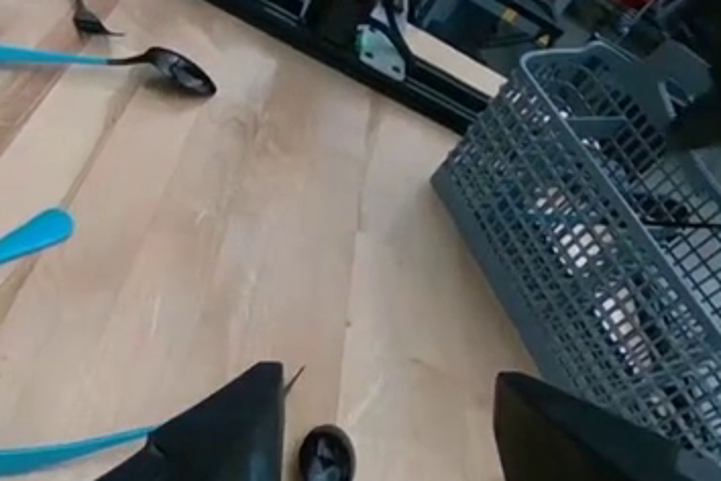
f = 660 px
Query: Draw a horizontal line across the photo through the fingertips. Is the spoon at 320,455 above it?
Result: no
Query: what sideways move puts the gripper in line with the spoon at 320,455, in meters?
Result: left 0.015 m
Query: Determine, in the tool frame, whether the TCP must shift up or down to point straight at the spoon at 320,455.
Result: down
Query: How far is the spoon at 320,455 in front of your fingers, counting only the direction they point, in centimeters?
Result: roughly 20.2 cm
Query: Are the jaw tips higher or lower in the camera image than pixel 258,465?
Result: higher
